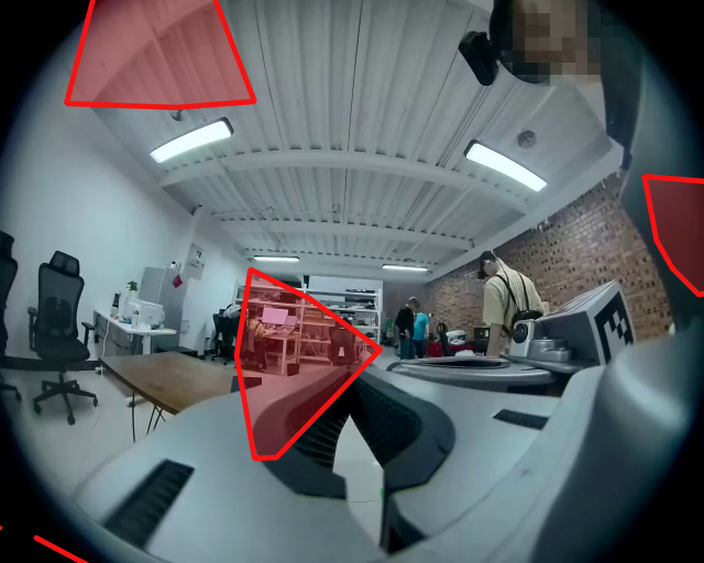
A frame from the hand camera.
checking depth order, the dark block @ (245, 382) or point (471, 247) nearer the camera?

The dark block @ (245, 382).

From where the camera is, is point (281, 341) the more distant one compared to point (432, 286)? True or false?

False.

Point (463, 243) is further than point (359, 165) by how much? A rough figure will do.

159 centimeters.

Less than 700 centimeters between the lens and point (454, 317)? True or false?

True.

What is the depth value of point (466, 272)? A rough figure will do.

332 centimeters.

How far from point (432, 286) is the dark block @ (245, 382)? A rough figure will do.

512 centimeters.

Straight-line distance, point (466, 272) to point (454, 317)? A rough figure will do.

112 centimeters.

